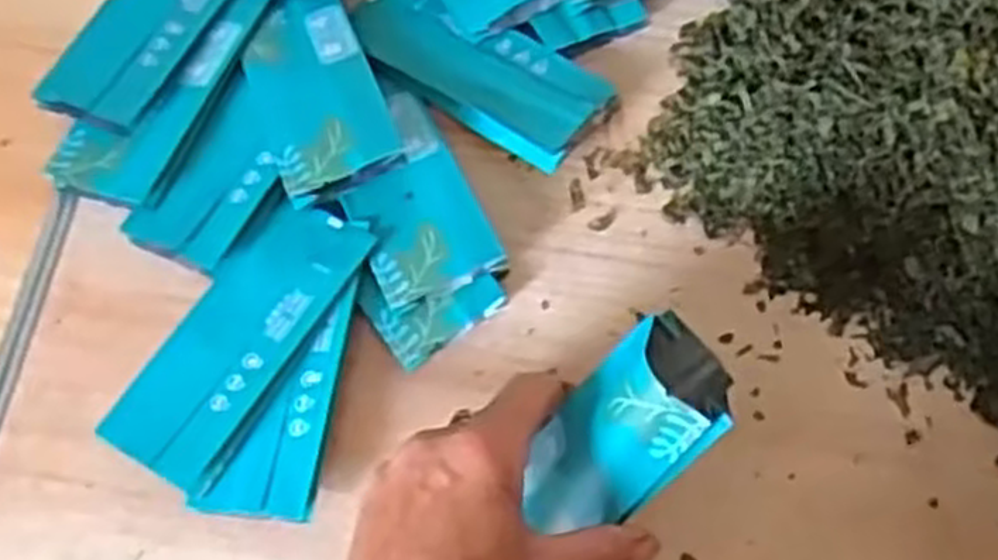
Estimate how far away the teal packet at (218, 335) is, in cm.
46.8
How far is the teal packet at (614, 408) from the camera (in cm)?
39.8
